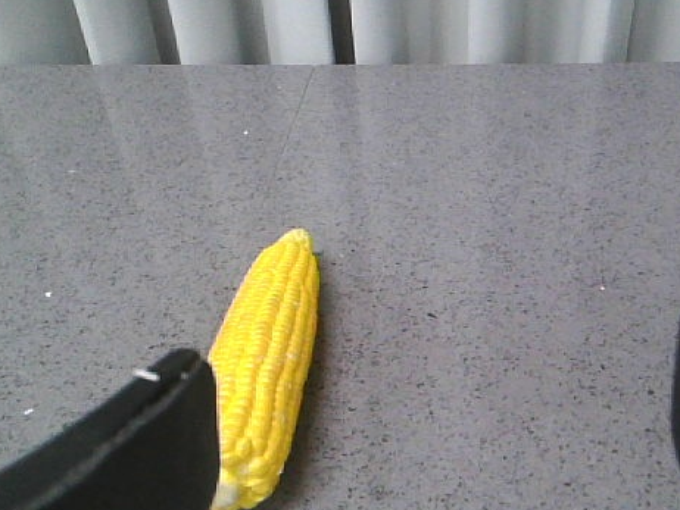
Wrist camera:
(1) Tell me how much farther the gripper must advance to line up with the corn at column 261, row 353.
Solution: 19.0 centimetres
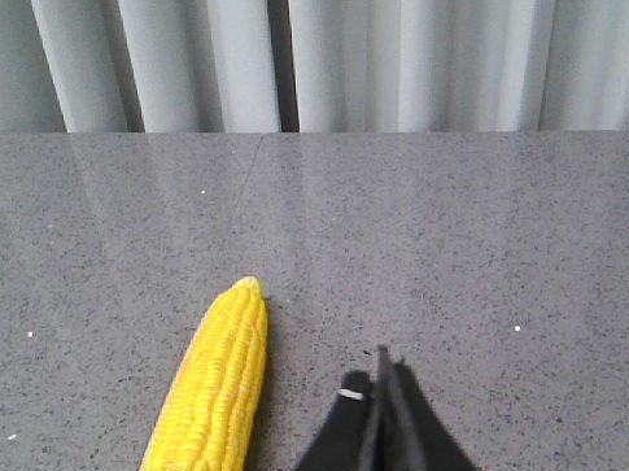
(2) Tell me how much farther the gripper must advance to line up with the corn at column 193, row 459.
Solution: 14.6 centimetres
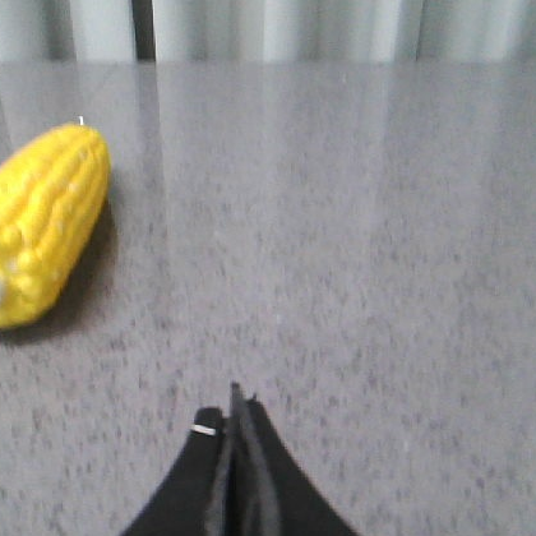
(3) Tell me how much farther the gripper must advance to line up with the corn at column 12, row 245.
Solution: 12.1 centimetres
